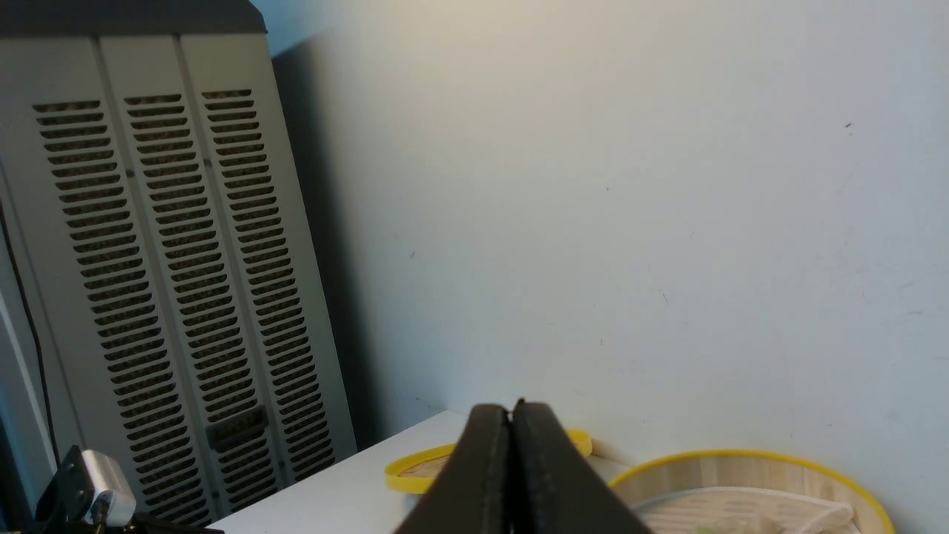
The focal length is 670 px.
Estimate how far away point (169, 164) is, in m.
1.06
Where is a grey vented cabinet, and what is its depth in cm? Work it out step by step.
Pixel: (162, 281)
Opposite edges: (26, 280), (306, 217)
Size in pixels = sqrt((306 - 26)^2 + (280 - 217)^2) = 287 px
Real size: about 43.7 cm
Depth = focal length * real size / size in pixels = 670 * 43.7 / 287 = 102.0 cm
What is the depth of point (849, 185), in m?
0.58
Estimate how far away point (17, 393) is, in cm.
94.7
